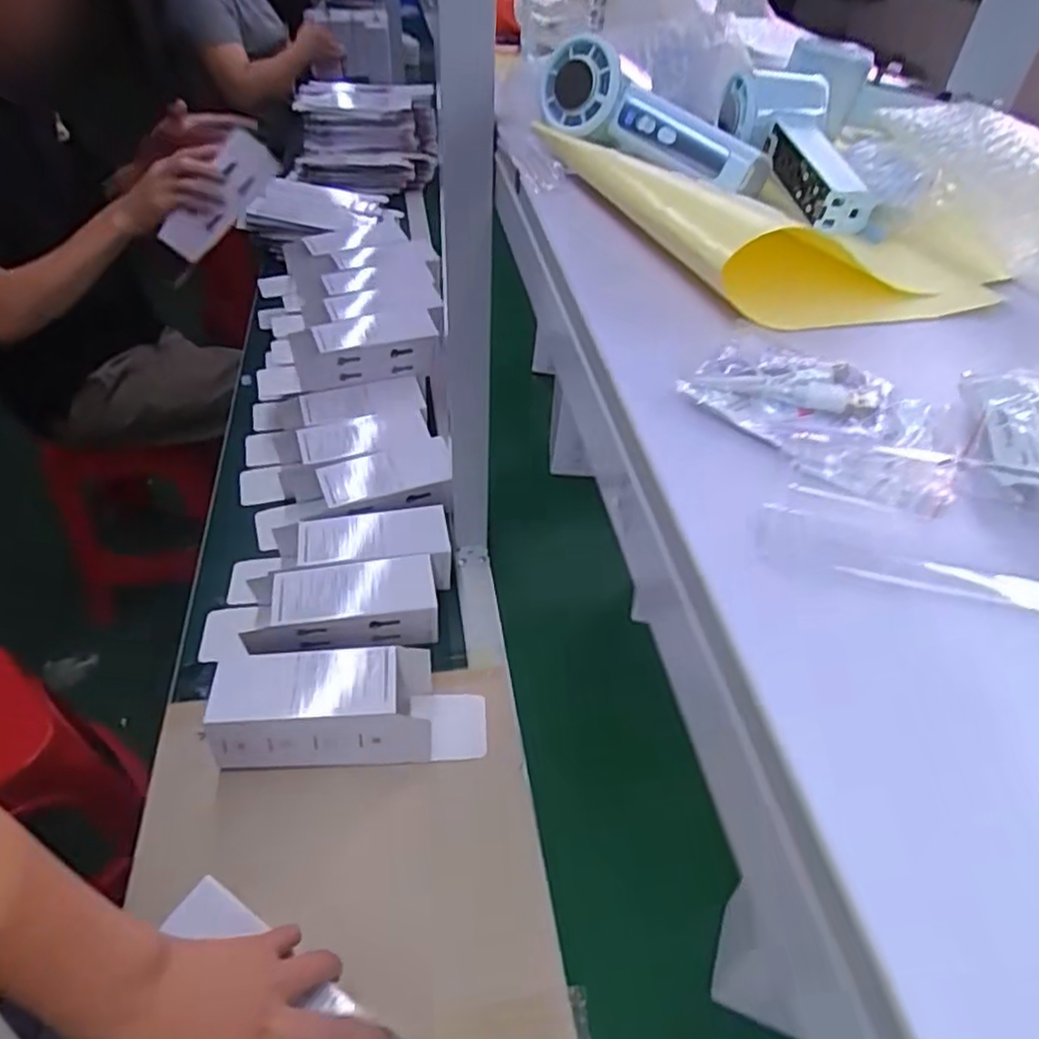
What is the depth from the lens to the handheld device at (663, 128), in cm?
42.6
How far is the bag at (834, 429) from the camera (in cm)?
26.9
